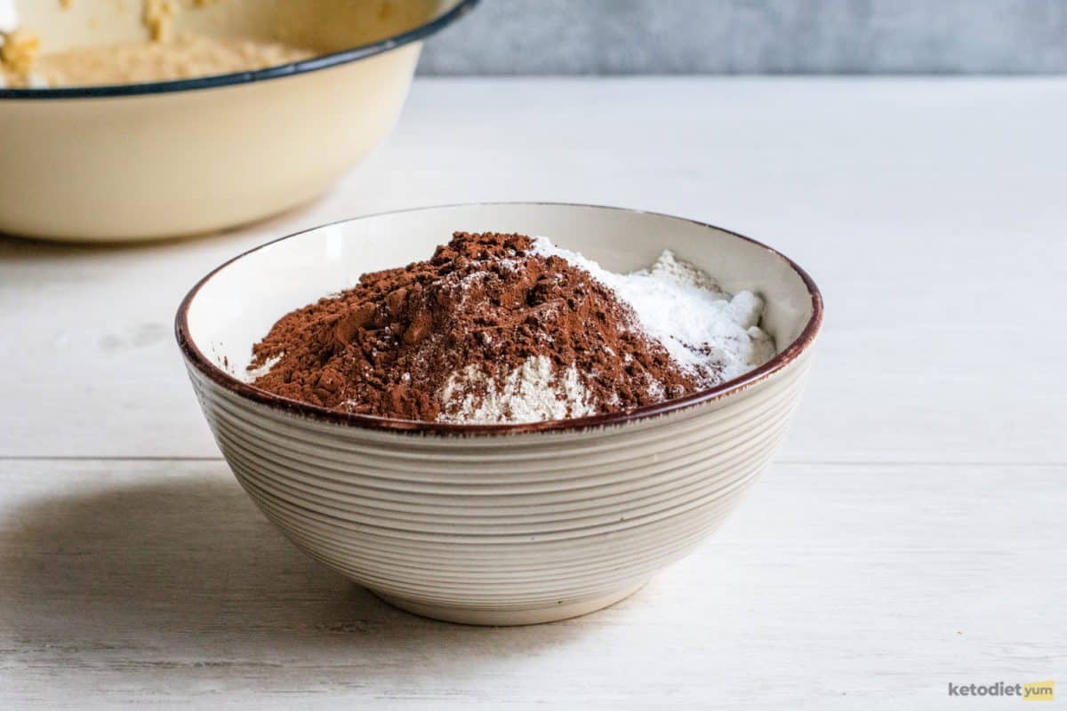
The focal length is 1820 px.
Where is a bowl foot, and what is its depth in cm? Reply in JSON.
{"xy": [509, 614], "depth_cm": 45.8}
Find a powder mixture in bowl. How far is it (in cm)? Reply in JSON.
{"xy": [513, 335], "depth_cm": 44.7}
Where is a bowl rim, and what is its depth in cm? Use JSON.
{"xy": [494, 429], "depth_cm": 40.0}
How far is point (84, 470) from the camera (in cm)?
55.9
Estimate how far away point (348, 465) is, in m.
0.412
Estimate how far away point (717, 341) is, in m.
0.484
